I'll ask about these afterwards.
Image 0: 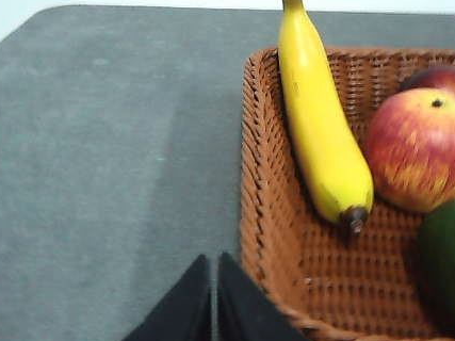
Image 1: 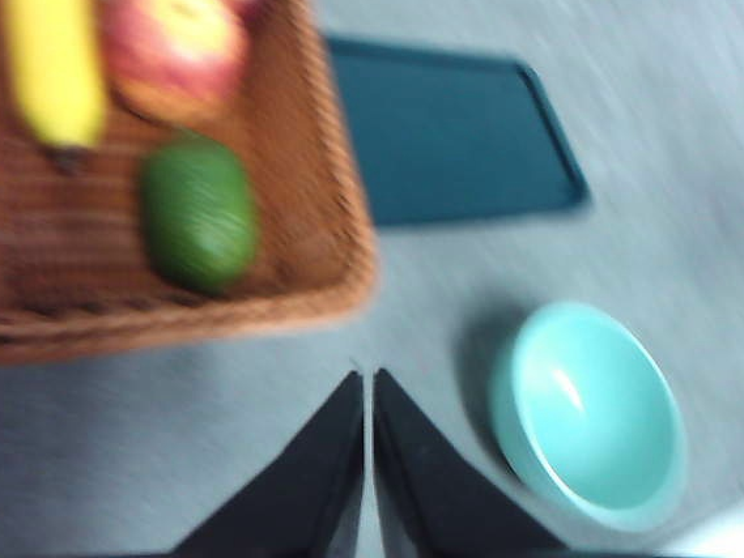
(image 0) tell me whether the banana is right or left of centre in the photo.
right

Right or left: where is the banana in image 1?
left

